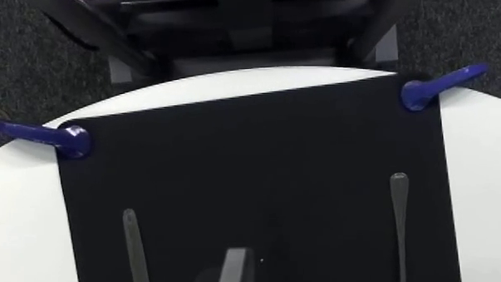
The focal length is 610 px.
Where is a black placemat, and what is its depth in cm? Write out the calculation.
Pixel: (257, 170)
Edges: (79, 279), (453, 232)
Apparent size = sqrt((453 - 79)^2 + (279 - 232)^2) = 377 px
Real size: about 35.4 cm
Depth = focal length * real size / apparent size = 610 * 35.4 / 377 = 57.3 cm
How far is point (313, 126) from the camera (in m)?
0.561
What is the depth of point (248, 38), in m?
1.103
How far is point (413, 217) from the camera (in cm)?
56.9
